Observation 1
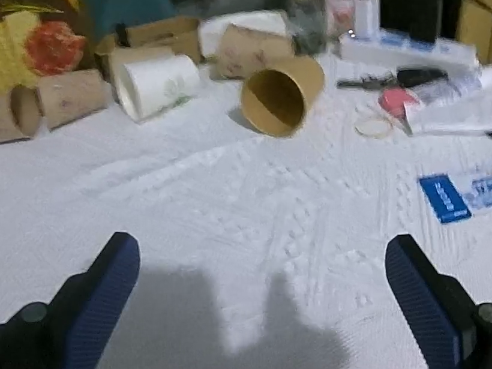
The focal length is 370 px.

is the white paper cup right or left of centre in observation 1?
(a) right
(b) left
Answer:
(b) left
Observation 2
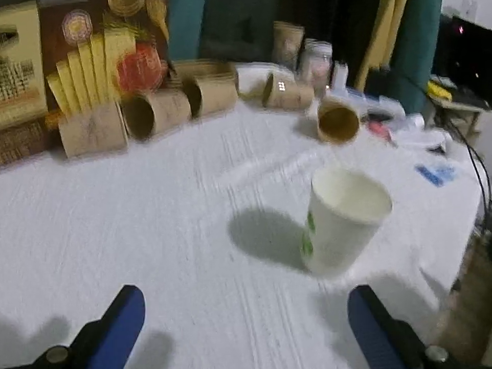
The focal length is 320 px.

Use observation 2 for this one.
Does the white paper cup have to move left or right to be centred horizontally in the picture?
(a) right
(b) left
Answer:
(b) left
